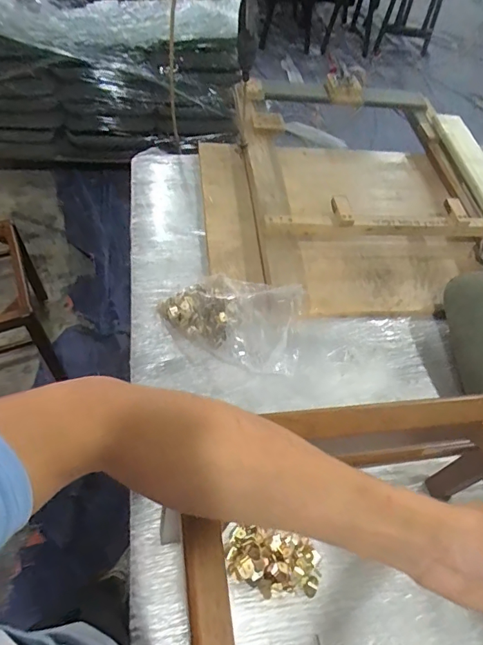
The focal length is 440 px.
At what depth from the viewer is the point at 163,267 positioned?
1.039m

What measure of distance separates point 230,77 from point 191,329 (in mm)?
1348

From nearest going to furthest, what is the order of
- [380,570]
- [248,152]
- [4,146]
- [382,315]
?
[380,570], [382,315], [248,152], [4,146]

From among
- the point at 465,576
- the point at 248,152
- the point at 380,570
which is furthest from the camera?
the point at 248,152

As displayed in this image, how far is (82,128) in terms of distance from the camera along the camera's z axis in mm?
2183

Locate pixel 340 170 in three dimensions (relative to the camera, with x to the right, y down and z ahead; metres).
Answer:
(0.324, -0.498, 1.452)

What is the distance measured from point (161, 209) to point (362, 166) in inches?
27.54

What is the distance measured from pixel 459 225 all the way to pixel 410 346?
35.9 cm

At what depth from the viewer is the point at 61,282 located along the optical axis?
2017 millimetres

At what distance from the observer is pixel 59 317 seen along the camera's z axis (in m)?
1.923

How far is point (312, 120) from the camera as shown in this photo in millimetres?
2540

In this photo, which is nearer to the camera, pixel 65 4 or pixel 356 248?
pixel 356 248

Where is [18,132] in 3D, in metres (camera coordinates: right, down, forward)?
(-1.040, -0.886, 2.067)

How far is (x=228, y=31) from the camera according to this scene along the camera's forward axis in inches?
71.85

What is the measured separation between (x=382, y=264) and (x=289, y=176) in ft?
1.767

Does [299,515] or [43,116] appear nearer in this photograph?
[299,515]

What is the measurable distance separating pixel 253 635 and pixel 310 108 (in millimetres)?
2469

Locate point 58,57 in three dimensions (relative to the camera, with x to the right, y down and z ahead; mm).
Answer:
(-731, -1055, 1765)

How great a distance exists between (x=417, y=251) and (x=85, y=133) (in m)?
1.817

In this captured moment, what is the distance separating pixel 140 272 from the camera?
3.365 feet

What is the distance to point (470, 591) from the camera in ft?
0.943

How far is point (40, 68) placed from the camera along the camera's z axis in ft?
6.123
